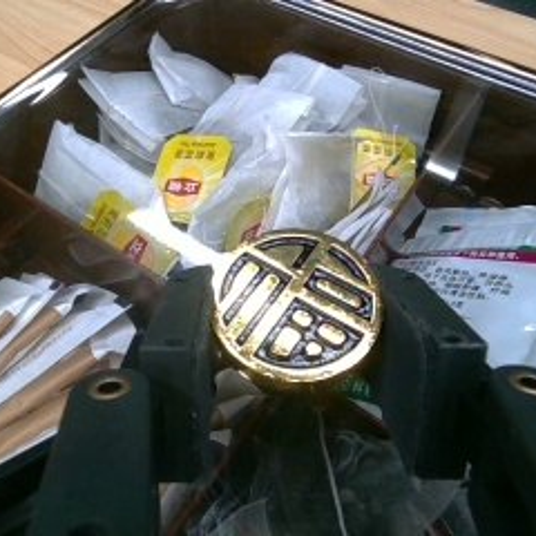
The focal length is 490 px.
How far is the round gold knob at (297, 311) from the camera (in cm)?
9.1
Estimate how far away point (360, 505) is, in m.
0.10
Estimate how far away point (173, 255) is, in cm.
14.5
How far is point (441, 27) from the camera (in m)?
0.28
